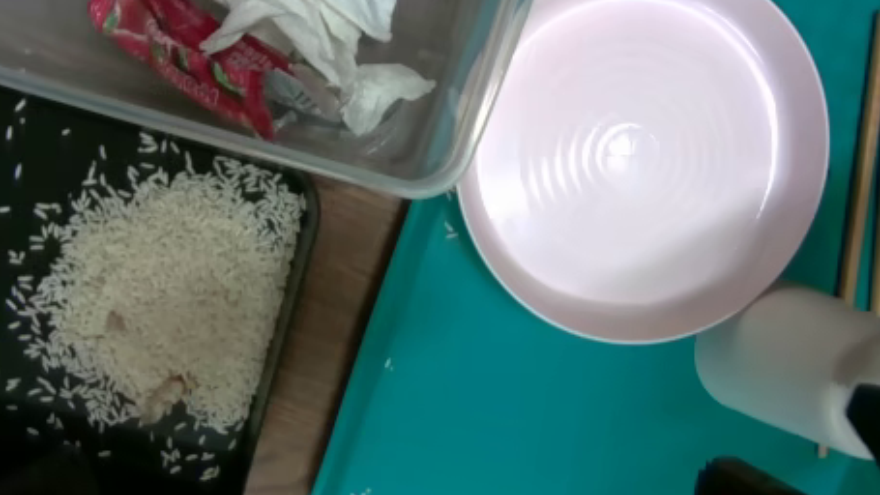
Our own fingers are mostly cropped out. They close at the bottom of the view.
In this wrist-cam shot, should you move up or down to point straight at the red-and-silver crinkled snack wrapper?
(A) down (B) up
(B) up
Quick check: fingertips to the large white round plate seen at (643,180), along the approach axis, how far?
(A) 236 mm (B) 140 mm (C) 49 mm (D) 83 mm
(A) 236 mm
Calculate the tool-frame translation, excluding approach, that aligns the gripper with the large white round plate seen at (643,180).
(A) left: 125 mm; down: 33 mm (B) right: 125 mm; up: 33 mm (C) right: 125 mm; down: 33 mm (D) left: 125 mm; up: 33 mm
(C) right: 125 mm; down: 33 mm
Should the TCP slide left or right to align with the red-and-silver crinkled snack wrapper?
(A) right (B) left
(B) left
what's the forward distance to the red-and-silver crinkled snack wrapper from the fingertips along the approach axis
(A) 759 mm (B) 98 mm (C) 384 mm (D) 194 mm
(D) 194 mm
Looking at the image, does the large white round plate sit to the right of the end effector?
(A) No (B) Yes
(B) Yes
